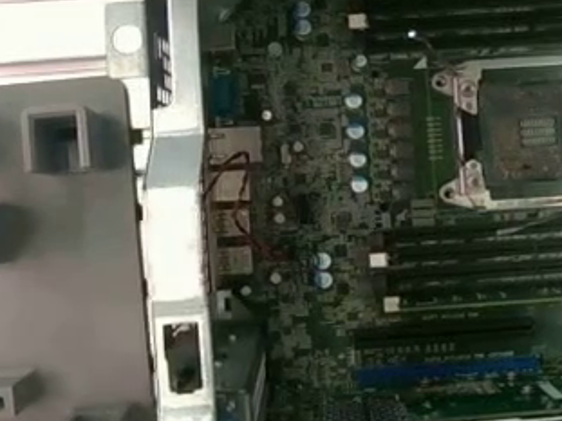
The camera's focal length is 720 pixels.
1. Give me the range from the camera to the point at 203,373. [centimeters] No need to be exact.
21 cm
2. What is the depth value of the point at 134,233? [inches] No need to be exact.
15 in
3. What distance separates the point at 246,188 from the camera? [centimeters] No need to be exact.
33 cm
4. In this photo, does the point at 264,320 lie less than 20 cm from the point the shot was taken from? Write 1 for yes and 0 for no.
0
